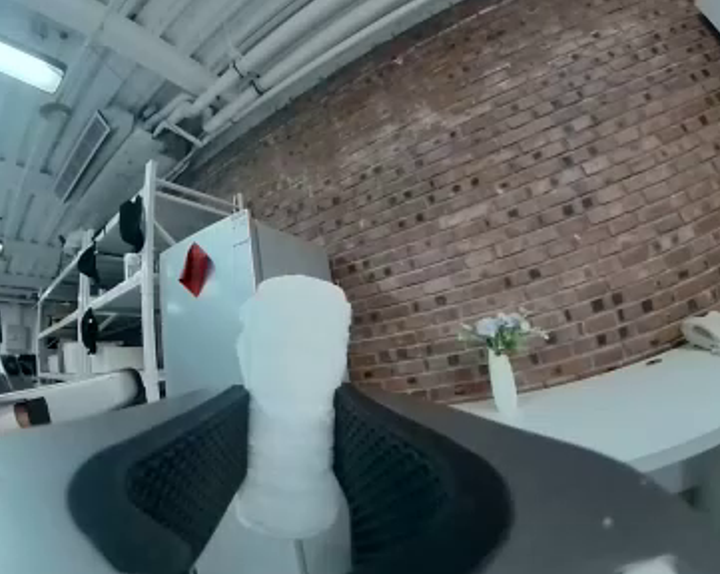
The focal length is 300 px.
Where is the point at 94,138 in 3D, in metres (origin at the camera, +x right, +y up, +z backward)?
(-1.844, 1.028, -1.434)

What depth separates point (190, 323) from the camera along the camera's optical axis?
0.938 meters

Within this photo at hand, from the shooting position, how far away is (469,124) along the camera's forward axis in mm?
1185

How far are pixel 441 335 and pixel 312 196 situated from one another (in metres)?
0.933

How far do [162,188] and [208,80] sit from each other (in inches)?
35.23

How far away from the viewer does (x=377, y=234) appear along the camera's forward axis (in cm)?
135.3

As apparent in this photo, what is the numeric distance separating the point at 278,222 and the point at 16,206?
3.582 m

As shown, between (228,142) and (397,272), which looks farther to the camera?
(228,142)

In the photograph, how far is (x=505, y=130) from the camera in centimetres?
112.3

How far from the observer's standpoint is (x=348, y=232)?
1421 millimetres

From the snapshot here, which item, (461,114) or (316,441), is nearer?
(316,441)

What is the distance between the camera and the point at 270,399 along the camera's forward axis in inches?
3.84

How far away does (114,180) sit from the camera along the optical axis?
6.207 ft

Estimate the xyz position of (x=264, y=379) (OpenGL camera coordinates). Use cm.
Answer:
(-3.1, -3.2, -9.7)

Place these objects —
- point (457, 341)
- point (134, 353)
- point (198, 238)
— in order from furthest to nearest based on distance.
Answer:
point (134, 353) > point (457, 341) > point (198, 238)

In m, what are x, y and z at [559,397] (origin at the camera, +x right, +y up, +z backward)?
(0.654, -0.365, -0.917)

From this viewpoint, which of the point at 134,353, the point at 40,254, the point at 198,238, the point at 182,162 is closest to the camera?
the point at 198,238

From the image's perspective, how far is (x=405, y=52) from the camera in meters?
1.316

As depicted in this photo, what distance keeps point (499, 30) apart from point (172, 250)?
5.859 ft

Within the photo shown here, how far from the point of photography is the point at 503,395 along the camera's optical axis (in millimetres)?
936

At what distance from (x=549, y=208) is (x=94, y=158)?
2884 millimetres

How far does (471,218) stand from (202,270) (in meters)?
1.038

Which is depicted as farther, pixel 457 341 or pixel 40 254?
pixel 40 254
